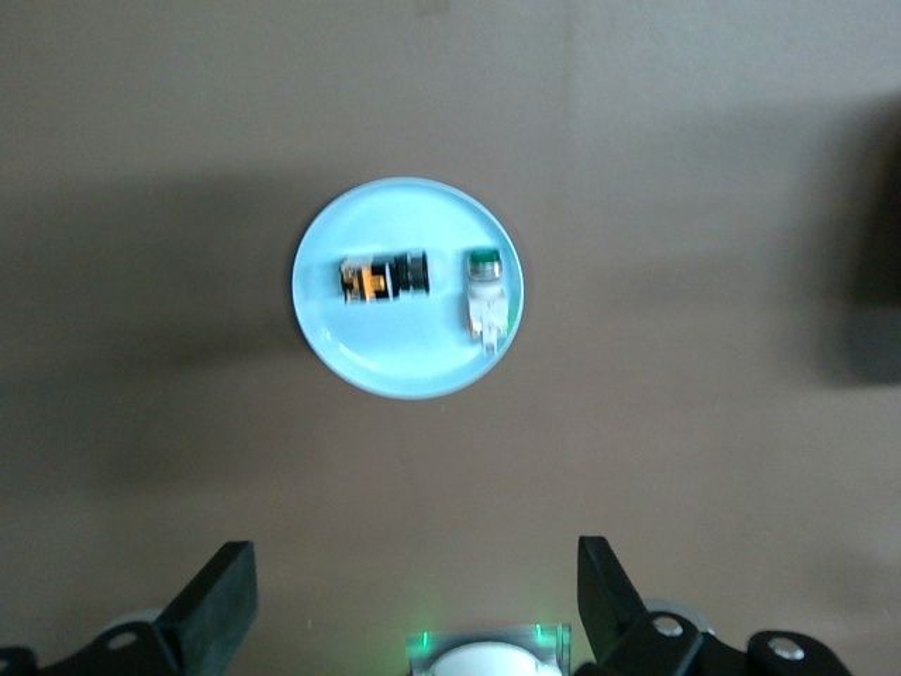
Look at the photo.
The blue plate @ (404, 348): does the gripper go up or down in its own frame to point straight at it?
up
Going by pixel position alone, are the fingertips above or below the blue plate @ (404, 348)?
below
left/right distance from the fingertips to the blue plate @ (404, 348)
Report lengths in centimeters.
left: 3.4 centimeters
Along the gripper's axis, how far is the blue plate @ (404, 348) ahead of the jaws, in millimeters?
311 millimeters
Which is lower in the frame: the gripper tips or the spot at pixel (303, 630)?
the spot at pixel (303, 630)
